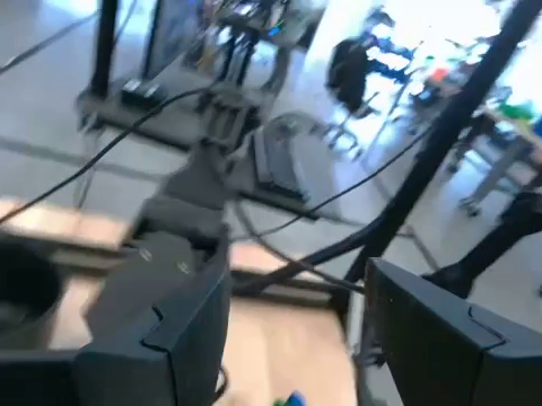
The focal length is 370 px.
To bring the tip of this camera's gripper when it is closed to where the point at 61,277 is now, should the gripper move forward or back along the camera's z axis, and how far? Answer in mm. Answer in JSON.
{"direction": "forward", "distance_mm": 393}

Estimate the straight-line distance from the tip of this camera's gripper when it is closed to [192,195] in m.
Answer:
0.227

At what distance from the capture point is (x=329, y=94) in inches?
163.72

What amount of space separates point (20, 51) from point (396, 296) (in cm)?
431.1

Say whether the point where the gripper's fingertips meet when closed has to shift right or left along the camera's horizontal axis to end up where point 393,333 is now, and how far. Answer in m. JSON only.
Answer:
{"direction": "right", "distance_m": 0.021}

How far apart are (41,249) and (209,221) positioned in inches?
14.62

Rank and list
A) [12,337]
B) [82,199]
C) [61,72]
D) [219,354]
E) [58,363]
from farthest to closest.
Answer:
1. [61,72]
2. [82,199]
3. [12,337]
4. [219,354]
5. [58,363]

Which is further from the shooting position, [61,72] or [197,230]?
[61,72]

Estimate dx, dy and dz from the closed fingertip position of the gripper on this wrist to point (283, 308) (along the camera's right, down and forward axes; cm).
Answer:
(2.0, 20.7, 67.6)

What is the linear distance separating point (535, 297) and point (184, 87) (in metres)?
3.265

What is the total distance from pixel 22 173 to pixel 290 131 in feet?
5.447

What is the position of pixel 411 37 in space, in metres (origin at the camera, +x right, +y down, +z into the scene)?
(1.665, -1.963, 4.369)

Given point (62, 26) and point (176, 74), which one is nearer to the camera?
point (176, 74)

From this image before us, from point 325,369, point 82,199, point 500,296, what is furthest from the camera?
point 500,296

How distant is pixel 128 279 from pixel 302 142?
3.966 ft

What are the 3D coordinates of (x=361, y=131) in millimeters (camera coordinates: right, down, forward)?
(1101, -871, 4480)

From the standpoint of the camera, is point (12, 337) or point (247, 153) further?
point (247, 153)

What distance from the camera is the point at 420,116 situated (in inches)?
189.20

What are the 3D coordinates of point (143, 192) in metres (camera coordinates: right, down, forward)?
(-0.823, -0.069, 2.349)

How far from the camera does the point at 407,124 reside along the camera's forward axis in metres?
4.879

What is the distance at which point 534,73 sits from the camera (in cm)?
403.8

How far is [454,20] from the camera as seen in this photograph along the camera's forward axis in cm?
426.9

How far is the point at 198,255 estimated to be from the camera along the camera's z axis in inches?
11.32

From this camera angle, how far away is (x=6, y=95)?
2.677 meters

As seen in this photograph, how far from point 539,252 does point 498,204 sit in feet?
2.865

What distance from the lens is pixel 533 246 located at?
12.009 feet

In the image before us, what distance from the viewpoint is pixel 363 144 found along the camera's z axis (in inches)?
173.24
